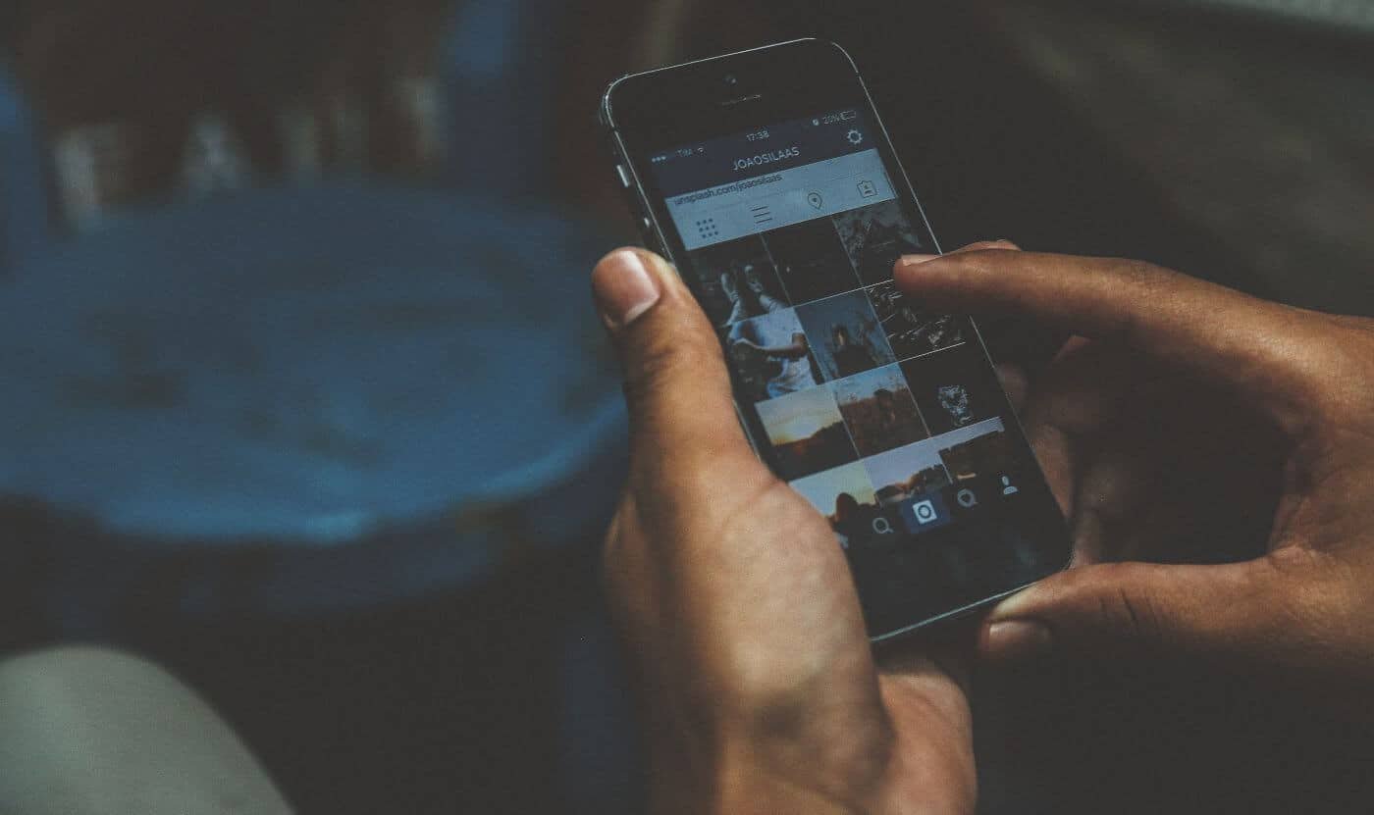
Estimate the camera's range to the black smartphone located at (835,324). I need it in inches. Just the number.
11.6

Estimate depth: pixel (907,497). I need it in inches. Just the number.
11.7

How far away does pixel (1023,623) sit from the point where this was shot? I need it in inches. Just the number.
11.7

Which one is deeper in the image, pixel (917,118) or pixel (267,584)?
pixel (267,584)

